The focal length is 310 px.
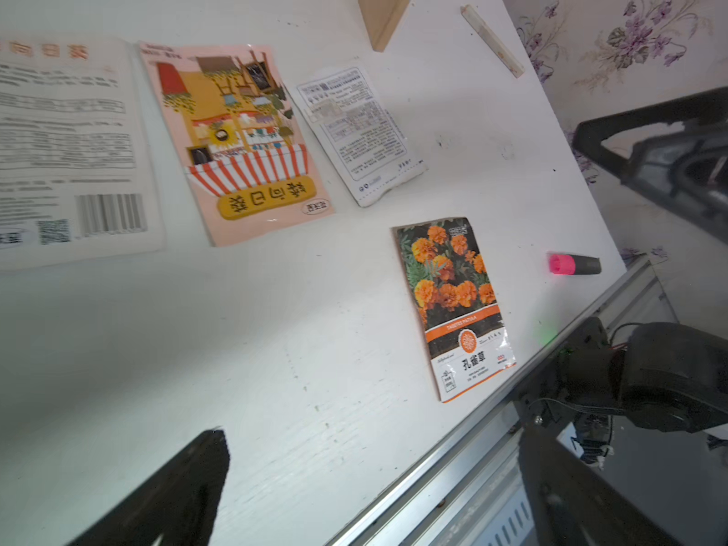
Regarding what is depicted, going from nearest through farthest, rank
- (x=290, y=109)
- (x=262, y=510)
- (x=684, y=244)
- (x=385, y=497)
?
(x=262, y=510) < (x=385, y=497) < (x=290, y=109) < (x=684, y=244)

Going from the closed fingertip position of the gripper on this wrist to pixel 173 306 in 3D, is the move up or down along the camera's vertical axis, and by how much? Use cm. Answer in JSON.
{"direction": "up", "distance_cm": 2.6}

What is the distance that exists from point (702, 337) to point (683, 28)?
1.456 feet

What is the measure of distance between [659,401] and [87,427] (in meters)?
0.450

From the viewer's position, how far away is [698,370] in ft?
0.835

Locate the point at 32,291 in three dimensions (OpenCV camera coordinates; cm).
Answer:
(-21.6, 1.1, 20.7)

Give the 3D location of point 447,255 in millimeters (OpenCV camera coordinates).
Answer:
(96, -18, 347)

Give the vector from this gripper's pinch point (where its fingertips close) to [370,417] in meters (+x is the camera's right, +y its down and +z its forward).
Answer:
(0.003, 0.073, 0.182)

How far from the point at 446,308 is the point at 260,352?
0.195 m

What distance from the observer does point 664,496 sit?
0.413 meters

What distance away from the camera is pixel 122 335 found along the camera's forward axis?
221mm

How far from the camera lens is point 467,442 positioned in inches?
12.33

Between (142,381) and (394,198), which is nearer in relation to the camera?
(142,381)

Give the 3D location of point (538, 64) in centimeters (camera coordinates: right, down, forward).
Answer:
(34.0, -37.9, 57.9)

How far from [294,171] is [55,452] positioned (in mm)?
251

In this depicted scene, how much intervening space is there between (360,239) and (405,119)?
6.39 inches

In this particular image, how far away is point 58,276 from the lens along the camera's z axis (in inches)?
8.43

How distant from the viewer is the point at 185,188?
0.256m

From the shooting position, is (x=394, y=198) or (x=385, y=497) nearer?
(x=385, y=497)

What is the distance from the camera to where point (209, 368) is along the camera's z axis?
0.237m

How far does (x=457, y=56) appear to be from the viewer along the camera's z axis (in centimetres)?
43.5

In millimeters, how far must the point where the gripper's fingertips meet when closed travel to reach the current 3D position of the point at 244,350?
182

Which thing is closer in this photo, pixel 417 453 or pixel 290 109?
pixel 417 453

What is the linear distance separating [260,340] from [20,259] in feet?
0.524

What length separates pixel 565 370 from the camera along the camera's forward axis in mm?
365

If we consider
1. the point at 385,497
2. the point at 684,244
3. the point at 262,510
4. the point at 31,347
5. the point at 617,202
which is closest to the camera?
the point at 31,347

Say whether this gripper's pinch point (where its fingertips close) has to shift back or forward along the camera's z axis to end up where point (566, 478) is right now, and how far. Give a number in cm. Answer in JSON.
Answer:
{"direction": "back", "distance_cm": 2.3}
